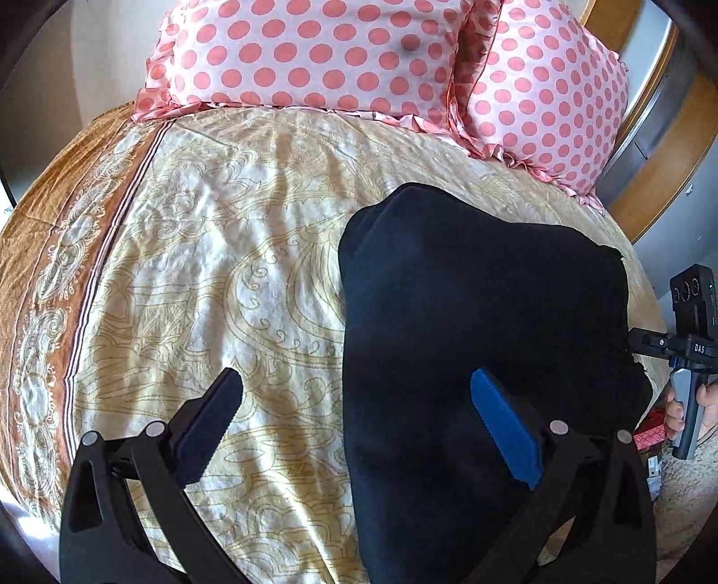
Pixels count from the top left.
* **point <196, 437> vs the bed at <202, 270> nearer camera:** point <196, 437>
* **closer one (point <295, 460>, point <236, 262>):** point <295, 460>
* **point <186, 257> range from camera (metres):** 0.16
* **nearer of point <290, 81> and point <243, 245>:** point <243, 245>
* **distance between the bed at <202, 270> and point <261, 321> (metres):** 0.06
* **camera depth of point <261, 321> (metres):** 0.15
